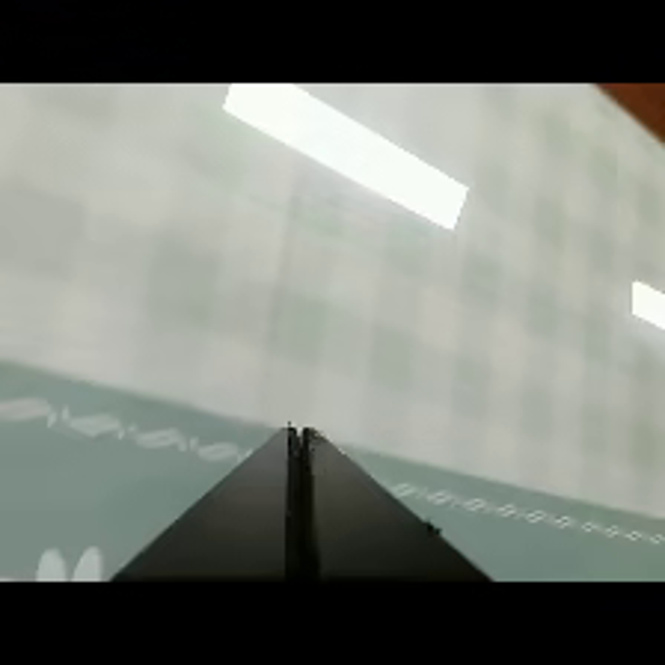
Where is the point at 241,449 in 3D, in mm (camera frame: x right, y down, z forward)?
(-37, 57, 388)

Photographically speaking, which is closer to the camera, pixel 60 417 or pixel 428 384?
pixel 60 417

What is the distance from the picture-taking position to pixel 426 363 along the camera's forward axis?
18.95 inches

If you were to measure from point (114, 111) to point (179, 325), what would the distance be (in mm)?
114

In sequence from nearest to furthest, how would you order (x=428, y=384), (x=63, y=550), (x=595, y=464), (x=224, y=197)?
(x=63, y=550)
(x=224, y=197)
(x=428, y=384)
(x=595, y=464)

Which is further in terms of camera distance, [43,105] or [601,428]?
[601,428]

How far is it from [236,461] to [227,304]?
0.281ft

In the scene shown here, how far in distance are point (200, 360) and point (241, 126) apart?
0.458 feet

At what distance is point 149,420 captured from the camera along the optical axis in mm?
358

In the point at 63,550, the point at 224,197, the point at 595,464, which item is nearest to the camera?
the point at 63,550

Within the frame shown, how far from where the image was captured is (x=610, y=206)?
0.656 m

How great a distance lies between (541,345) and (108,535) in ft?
1.212

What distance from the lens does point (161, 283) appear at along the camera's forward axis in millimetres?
369

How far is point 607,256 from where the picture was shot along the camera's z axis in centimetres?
64.1

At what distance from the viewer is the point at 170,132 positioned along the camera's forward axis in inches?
15.11

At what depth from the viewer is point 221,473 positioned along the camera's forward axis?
1.240 ft

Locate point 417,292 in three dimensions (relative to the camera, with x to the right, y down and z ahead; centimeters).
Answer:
(7.3, -3.5, 48.4)

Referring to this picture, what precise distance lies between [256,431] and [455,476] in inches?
6.44

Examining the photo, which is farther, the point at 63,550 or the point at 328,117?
the point at 328,117

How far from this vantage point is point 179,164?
0.383 meters

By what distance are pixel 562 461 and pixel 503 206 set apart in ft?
0.676

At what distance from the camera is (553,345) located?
1.879 ft

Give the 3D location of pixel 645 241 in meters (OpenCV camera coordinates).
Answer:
(0.323, -0.099, 0.687)
